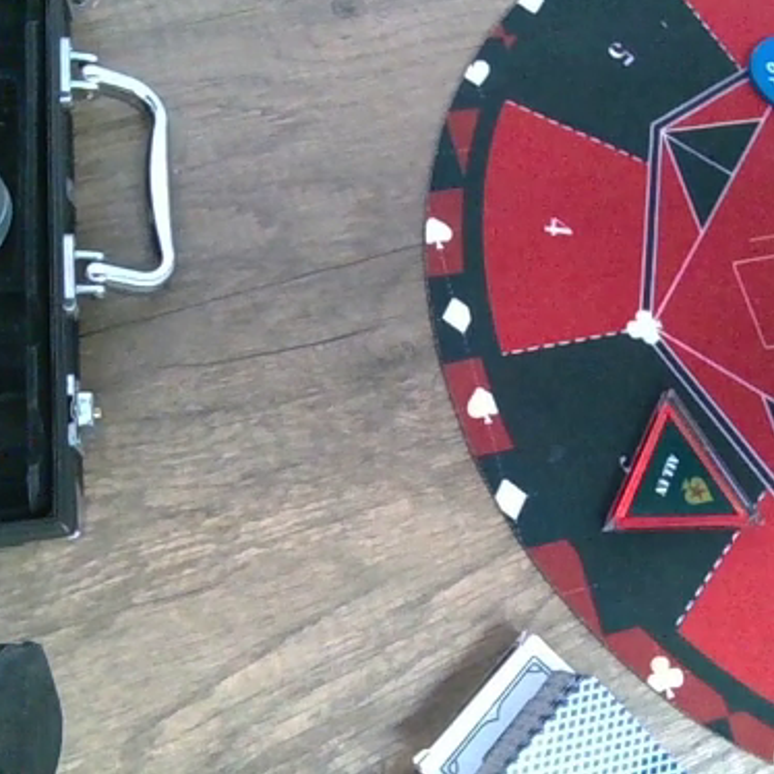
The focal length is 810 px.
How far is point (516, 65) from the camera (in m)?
0.410
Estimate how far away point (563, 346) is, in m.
0.365
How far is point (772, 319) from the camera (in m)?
0.387
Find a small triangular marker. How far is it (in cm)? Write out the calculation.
Pixel: (677, 487)
Edges: (675, 396), (678, 528)
Span in pixels = sqrt((678 - 675)^2 + (528 - 396)^2) = 132 px
Physical span: about 5.8 cm
Depth = focal length * physical span / span in pixels = 810 * 5.8 / 132 = 35.6 cm
